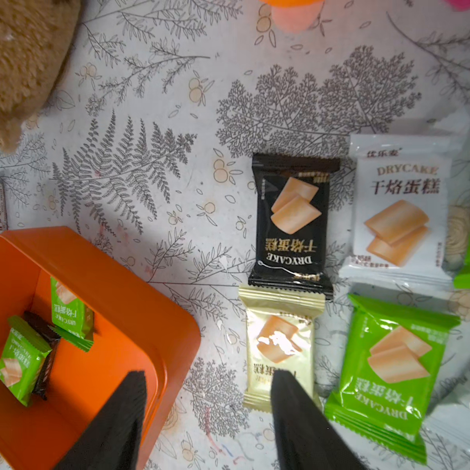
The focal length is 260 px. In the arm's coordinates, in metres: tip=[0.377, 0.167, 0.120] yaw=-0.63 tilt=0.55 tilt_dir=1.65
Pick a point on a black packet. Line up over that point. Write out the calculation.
Black packet: pixel (291, 255)
Spot straight below the gripper: (258, 310)
Error right in the picture ≈ 0.020 m
Error up in the picture ≈ 0.035 m
Picture right, in the arm's axes = (cos(yaw), sin(yaw)) = (cos(-0.63), sin(-0.63)) = (0.808, -0.589)
Picture up, in the arm's axes = (-sin(yaw), cos(yaw)) = (0.589, 0.808)
Move = error right · picture right + error up · picture up = 0.020 · (0.808, -0.589) + 0.035 · (0.589, 0.808) = (0.037, 0.017) m
New position = tip + move = (0.377, 0.167) + (0.037, 0.017) = (0.414, 0.184) m
Length of the move = √(0.037² + 0.017²) = 0.041 m
Lined up before moving (within 0.02 m)? 0.041 ≥ 0.02, so no
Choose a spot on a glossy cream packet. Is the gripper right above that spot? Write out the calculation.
Glossy cream packet: pixel (281, 312)
Spot straight below the gripper: (258, 310)
Error right in the picture ≈ 0.015 m
Error up in the picture ≈ 0.001 m
Picture right, in the arm's axes = (cos(yaw), sin(yaw)) = (cos(-0.63), sin(-0.63)) = (0.808, -0.589)
Picture up, in the arm's axes = (-sin(yaw), cos(yaw)) = (0.589, 0.808)
Move = error right · picture right + error up · picture up = 0.015 · (0.808, -0.589) + 0.001 · (0.589, 0.808) = (0.013, -0.008) m
New position = tip + move = (0.377, 0.167) + (0.013, -0.008) = (0.390, 0.159) m
Length of the move = √(0.013² + (-0.008)²) = 0.015 m
Lined up (within 0.02 m)? 0.015 < 0.02, so yes
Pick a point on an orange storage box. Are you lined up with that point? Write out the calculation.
Orange storage box: pixel (147, 337)
Spot straight below the gripper: (258, 310)
Error right in the picture ≈ -0.066 m
Error up in the picture ≈ -0.017 m
Picture right, in the arm's axes = (cos(yaw), sin(yaw)) = (cos(-0.63), sin(-0.63)) = (0.808, -0.589)
Picture up, in the arm's axes = (-sin(yaw), cos(yaw)) = (0.589, 0.808)
Move = error right · picture right + error up · picture up = -0.066 · (0.808, -0.589) + (-0.017) · (0.589, 0.808) = (-0.063, 0.025) m
New position = tip + move = (0.377, 0.167) + (-0.063, 0.025) = (0.314, 0.192) m
Length of the move = √((-0.063)² + 0.025²) = 0.068 m
Lined up (within 0.02 m)? 0.068 ≥ 0.02, so no
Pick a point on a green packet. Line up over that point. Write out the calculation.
Green packet: pixel (377, 404)
Spot straight below the gripper: (258, 310)
Error right in the picture ≈ 0.071 m
Error up in the picture ≈ -0.045 m
Picture right, in the arm's axes = (cos(yaw), sin(yaw)) = (cos(-0.63), sin(-0.63)) = (0.808, -0.589)
Picture up, in the arm's axes = (-sin(yaw), cos(yaw)) = (0.589, 0.808)
Move = error right · picture right + error up · picture up = 0.071 · (0.808, -0.589) + (-0.045) · (0.589, 0.808) = (0.031, -0.078) m
New position = tip + move = (0.377, 0.167) + (0.031, -0.078) = (0.408, 0.089) m
Length of the move = √(0.031² + (-0.078)²) = 0.084 m
Lined up before moving (within 0.02 m)? 0.084 ≥ 0.02, so no
